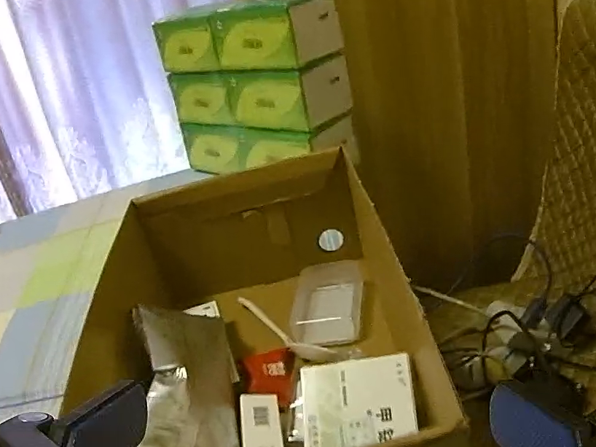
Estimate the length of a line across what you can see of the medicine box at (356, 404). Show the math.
Actual span ≈ 6.9 cm
Edges: (301, 414), (414, 395)
Apparent span = √((414 − 301)² + (414 − 395)²) = 115 px
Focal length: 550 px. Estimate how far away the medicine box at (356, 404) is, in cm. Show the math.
Depth = focal length × actual span / apparent span = 550 × 6.9 / 115 = 33.0 cm
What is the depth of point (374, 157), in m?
0.89
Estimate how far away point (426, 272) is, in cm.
103.2
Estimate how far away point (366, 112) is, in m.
0.84
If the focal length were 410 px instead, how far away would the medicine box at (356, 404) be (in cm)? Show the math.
Depth = focal length × actual span / apparent span = 410 × 6.9 / 115 = 24.6 cm
